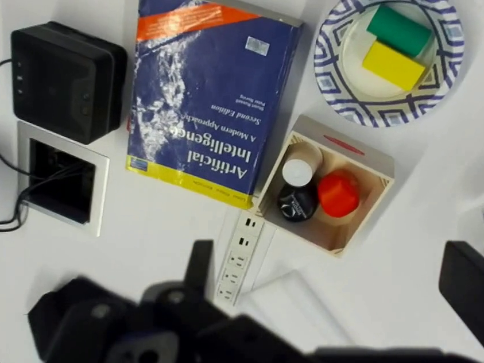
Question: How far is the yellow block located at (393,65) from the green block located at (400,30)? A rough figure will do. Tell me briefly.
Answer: Roughly 34mm.

